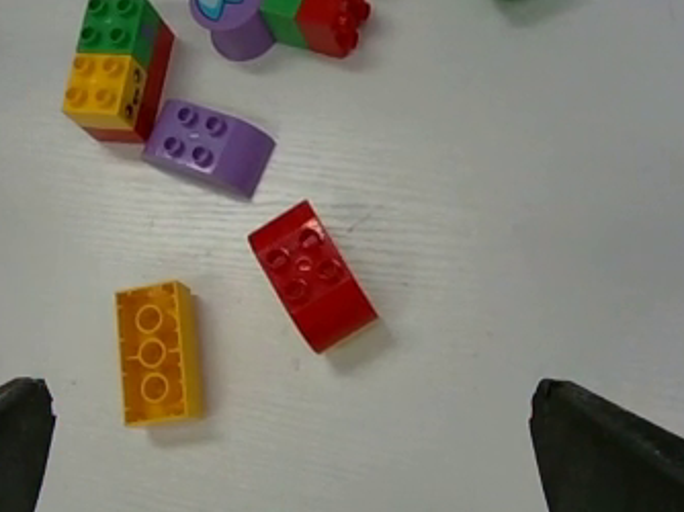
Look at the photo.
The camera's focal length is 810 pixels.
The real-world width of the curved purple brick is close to 3cm.
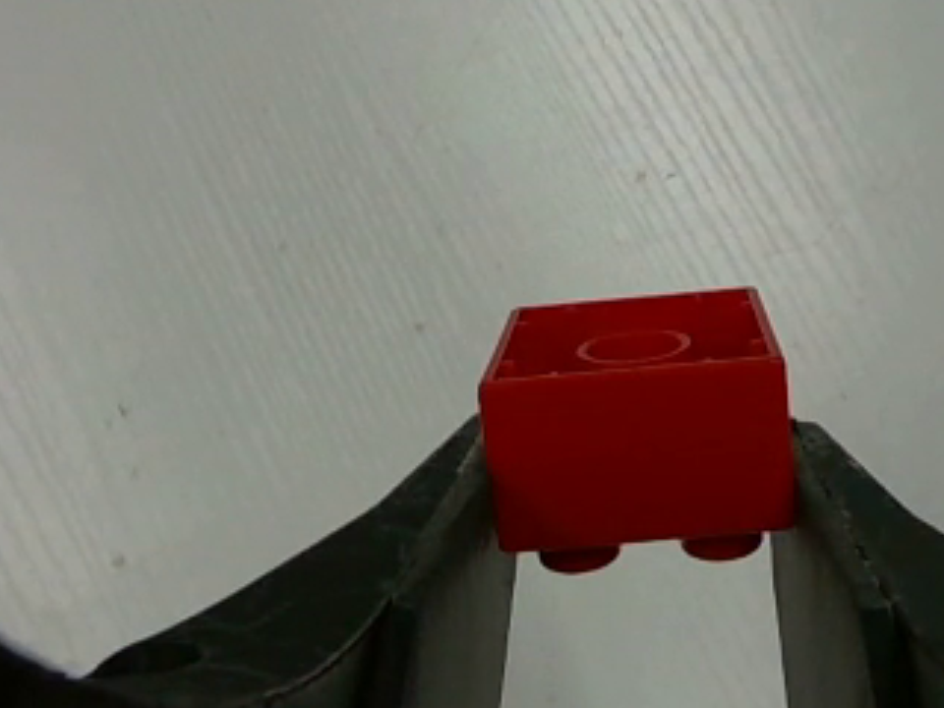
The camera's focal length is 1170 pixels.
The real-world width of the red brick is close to 3cm.
